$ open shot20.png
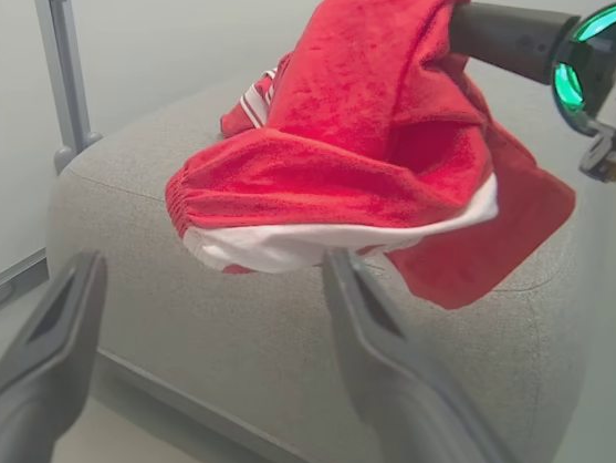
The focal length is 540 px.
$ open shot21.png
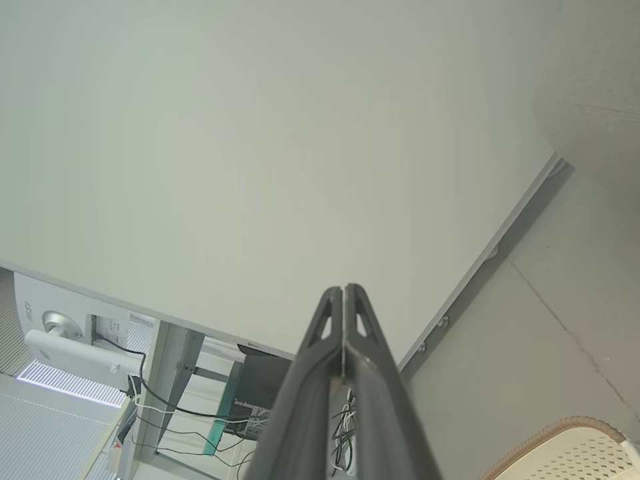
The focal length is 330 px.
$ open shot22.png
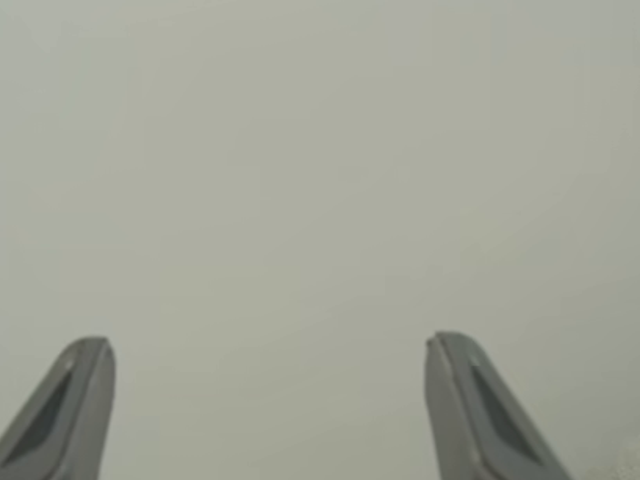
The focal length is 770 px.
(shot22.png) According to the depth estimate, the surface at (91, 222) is 71.1 centimeters from the camera.
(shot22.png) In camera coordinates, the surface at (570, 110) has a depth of 67.3 centimeters.
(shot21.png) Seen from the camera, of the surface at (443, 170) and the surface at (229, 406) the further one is the surface at (229, 406).
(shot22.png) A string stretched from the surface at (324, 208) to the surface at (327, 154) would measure 5.1 centimeters.
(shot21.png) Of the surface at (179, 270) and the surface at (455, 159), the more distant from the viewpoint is the surface at (179, 270).
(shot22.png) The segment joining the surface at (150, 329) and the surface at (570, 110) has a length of 43.5 centimeters.
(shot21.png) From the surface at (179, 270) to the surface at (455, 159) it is 64.6 centimeters.
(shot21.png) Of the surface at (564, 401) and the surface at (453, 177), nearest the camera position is the surface at (564, 401).
